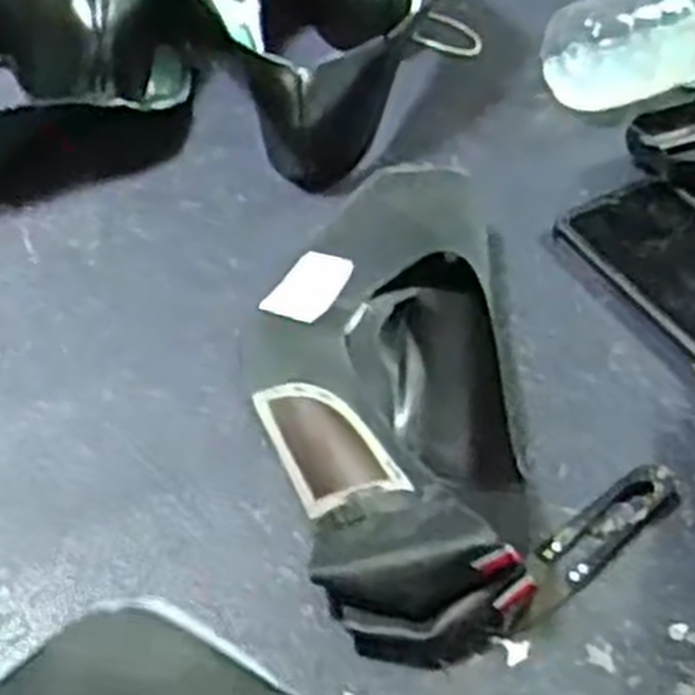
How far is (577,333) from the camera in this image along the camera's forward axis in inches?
20.28

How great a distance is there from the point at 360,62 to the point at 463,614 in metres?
0.297

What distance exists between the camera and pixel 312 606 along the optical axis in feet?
1.376

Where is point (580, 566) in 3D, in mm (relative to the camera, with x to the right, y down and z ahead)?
(93, 87, 430)

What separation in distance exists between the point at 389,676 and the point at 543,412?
143 millimetres

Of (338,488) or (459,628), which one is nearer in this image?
(459,628)

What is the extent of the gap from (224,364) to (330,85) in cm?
16.5

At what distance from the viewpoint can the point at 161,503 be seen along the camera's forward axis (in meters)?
0.444

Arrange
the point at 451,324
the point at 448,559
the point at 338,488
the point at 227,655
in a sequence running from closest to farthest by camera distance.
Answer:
the point at 227,655 → the point at 448,559 → the point at 338,488 → the point at 451,324

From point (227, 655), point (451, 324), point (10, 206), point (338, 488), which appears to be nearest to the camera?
point (227, 655)

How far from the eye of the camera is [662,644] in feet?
1.362

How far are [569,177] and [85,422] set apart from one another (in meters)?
0.307

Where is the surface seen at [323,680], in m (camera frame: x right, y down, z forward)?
(-0.009, 0.125, 0.401)

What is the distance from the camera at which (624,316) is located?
0.525 m

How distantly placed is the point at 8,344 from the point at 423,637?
9.58 inches

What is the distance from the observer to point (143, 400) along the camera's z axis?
0.478m

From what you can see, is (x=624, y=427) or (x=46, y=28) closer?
(x=624, y=427)

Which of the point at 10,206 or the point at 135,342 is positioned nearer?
the point at 135,342

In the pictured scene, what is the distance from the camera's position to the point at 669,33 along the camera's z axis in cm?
61.9

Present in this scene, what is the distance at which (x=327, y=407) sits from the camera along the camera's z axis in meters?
0.463

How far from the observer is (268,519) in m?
0.441

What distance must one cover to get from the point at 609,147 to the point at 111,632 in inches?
17.22

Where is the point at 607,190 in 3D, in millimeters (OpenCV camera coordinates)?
(146, -88, 596)
